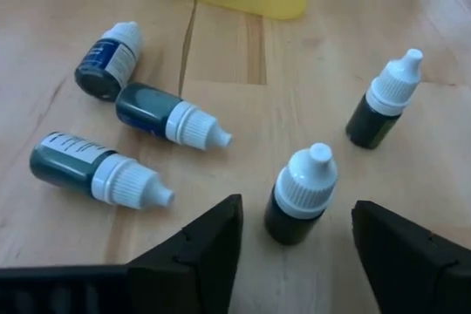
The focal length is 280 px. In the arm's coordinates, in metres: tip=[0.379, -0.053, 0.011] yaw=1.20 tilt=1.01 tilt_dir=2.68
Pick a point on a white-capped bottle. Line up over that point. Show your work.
White-capped bottle: at (301, 197)
Going straight down, the gripper lands at: (299, 208)
Gap right in the image ~ -0.006 m
Gap up in the image ~ -0.011 m (measured in the arm's xy plane; from this camera angle, the point appears above the landing spot)
Image right, in the arm's axes = (cos(yaw), sin(yaw)) = (cos(1.20), sin(1.20)) = (0.362, 0.932)
Image up, in the arm's axes = (-sin(yaw), cos(yaw)) = (-0.932, 0.362)
Move = gap right * image right + gap up * image up = -0.006 * (0.362, 0.932) + (-0.011) * (-0.932, 0.362) = (0.008, -0.010) m
New position = tip + move = (0.379, -0.053) + (0.008, -0.010) = (0.387, -0.063) m
Length of the move = sqrt(0.008**2 + (-0.010)**2) = 0.013 m
Lined up already (within 0.02 m)? 0.013 < 0.02, so yes
